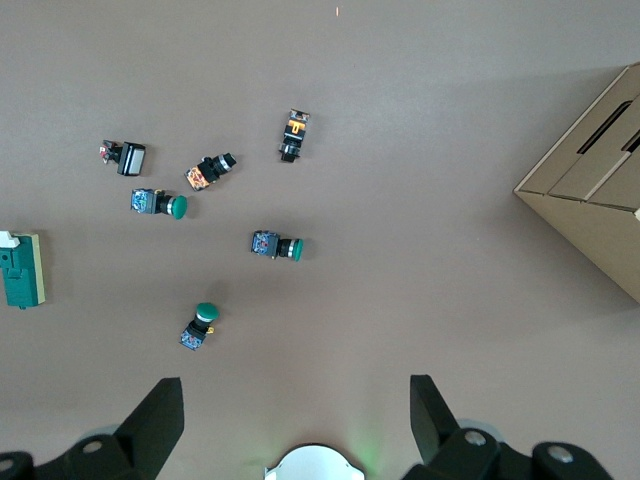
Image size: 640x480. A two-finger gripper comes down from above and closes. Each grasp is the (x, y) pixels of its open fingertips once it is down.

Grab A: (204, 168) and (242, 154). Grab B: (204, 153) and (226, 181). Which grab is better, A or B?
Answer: B

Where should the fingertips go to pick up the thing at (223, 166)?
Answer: [[202, 153], [223, 183]]

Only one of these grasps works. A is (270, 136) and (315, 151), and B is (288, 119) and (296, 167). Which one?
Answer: A

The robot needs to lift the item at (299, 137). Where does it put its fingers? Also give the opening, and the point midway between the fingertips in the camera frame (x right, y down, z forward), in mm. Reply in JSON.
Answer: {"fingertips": [[279, 132], [309, 142]], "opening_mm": 49, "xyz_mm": [-43, -160, 595]}

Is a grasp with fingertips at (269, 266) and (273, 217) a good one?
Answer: Yes

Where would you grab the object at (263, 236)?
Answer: [[275, 259], [281, 226]]

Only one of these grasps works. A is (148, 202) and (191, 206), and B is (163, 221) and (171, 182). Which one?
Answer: B

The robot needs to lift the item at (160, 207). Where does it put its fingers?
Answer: [[161, 217], [164, 184]]

